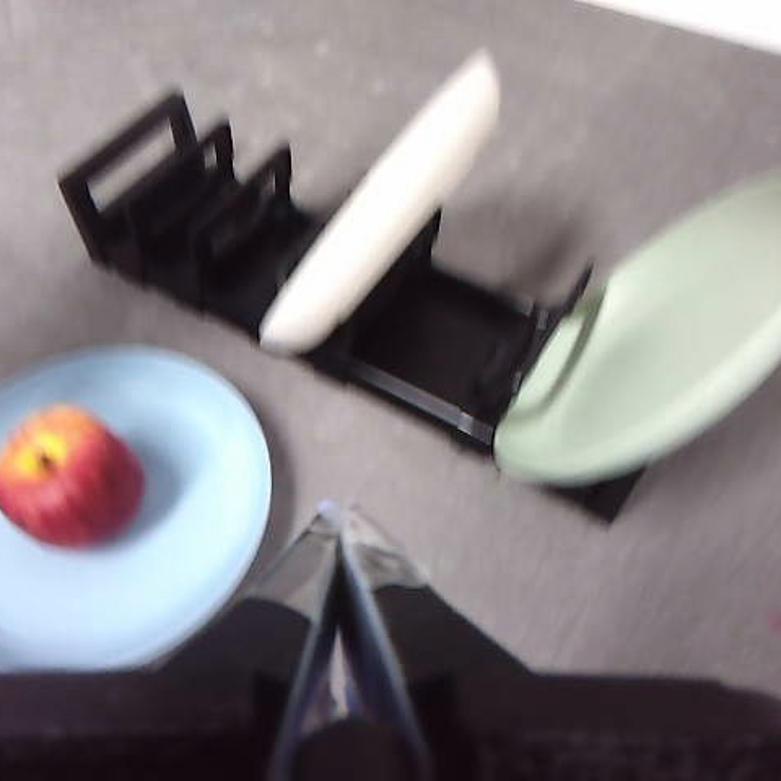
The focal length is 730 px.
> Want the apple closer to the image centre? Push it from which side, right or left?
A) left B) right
A
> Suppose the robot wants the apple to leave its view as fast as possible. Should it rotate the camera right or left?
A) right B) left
A
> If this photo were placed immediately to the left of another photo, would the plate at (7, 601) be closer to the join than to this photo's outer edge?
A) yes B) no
B
